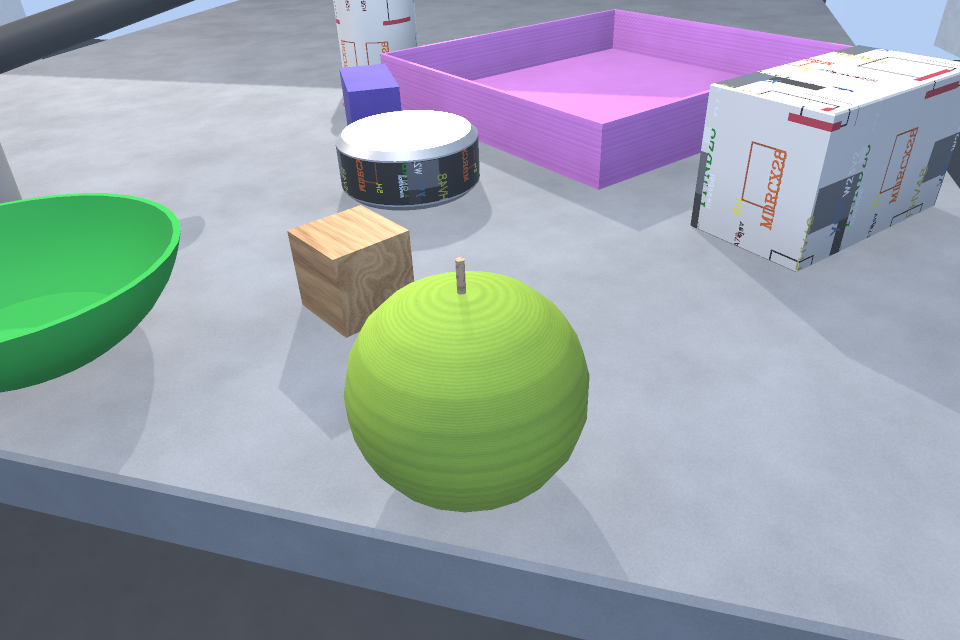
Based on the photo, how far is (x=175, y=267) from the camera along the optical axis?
0.35 m

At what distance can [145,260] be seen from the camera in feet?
1.04

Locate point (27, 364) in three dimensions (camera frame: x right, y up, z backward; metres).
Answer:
(-0.156, -0.015, -0.240)

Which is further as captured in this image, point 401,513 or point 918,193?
point 918,193

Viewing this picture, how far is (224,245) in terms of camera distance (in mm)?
371

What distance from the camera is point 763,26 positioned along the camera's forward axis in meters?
0.79

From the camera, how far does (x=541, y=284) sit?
0.32m

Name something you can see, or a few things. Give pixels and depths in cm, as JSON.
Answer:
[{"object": "tray", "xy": [591, 84], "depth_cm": 60.1}, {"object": "can", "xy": [408, 159], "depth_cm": 38.0}]

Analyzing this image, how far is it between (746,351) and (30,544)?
1481 millimetres

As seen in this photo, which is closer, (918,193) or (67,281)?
(67,281)

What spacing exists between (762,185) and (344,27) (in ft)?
1.30

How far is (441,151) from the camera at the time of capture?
1.265 feet

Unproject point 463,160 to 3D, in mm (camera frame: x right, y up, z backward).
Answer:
(-9, 91, -397)

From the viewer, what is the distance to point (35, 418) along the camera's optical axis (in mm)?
256

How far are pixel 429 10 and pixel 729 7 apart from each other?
0.40 m

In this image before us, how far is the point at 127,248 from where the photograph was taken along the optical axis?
326mm

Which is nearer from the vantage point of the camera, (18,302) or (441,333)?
(441,333)

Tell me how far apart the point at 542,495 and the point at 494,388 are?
0.193ft
